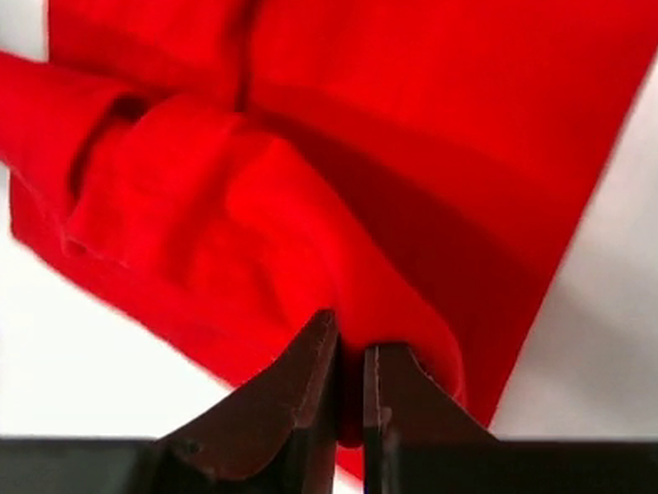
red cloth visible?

yes

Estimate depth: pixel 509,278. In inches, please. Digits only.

8.1

